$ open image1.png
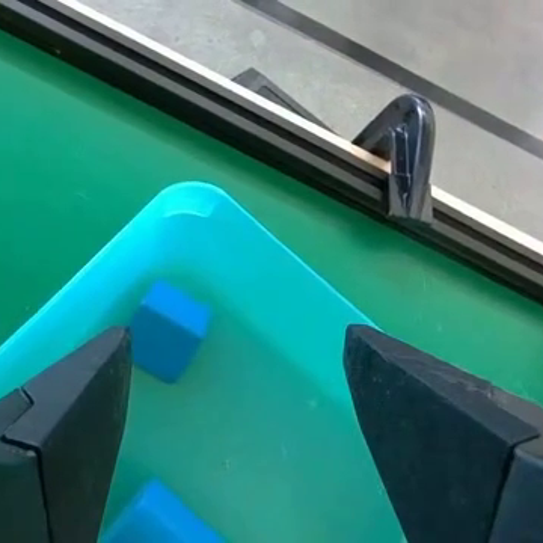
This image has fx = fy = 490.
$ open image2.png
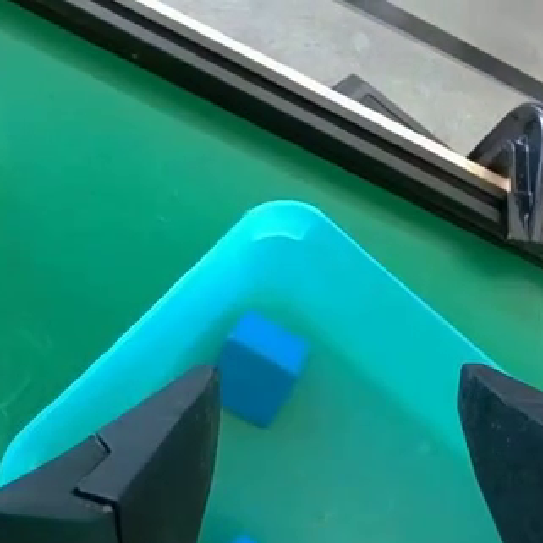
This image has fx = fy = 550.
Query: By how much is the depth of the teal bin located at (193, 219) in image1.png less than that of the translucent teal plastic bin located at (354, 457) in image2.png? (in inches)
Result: 1.2
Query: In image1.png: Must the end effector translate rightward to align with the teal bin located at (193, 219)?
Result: no
